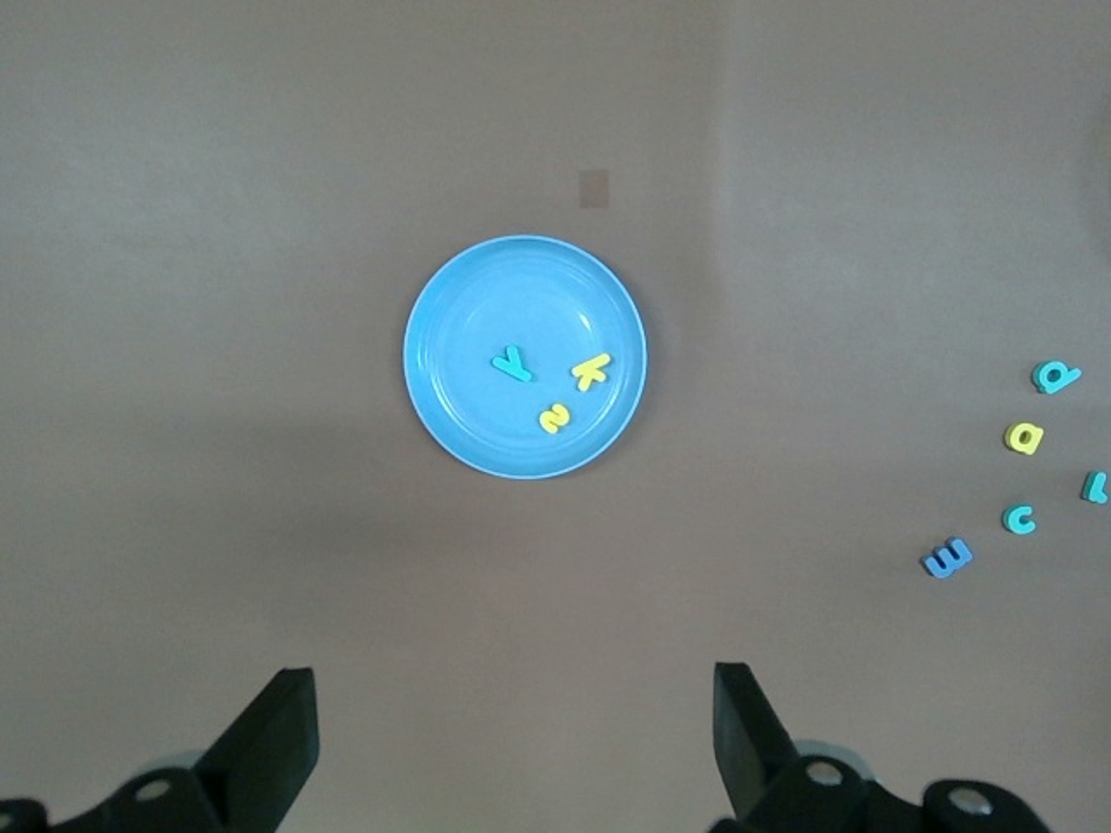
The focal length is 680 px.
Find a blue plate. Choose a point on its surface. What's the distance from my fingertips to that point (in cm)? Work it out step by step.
Where the fingertips would meet: at (518, 678), depth: about 16.4 cm
Blue plate: at (526, 351), depth: about 56.4 cm
Forward = object depth - fingertip depth = 56.4 - 16.4 = 40.0 cm
Right of the fingertips: about -1.8 cm
Down from the fingertips: about -12.3 cm
Straight-line distance = sqrt(forward^2 + right^2 + down^2) = sqrt(40.0^2 + (-1.8)^2 + (-12.3)^2) = 41.9 cm
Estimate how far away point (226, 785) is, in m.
0.113
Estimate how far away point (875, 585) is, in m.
0.595
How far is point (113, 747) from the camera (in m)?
0.636
